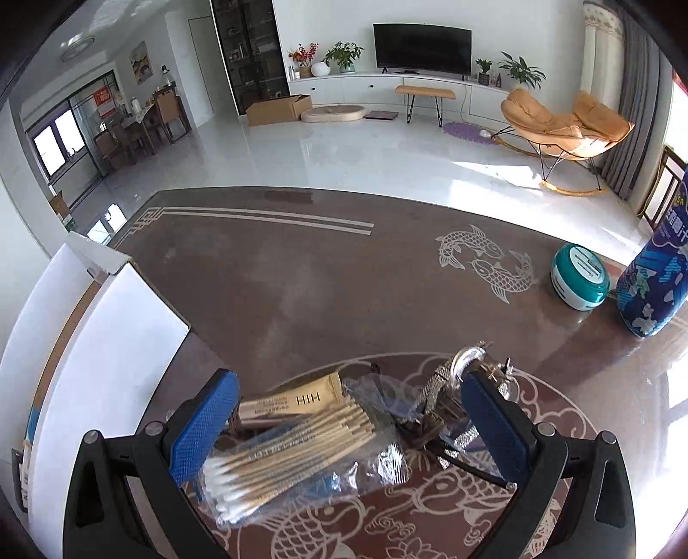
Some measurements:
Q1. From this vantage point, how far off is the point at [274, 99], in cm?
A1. ~210.5 cm

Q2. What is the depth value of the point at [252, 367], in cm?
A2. ~20.3 cm

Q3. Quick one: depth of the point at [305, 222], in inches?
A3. ~11.9 in

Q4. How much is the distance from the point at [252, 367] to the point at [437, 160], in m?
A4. ~1.614 m

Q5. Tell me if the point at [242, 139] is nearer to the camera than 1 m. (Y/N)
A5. N

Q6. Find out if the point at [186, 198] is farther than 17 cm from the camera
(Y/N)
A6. Y

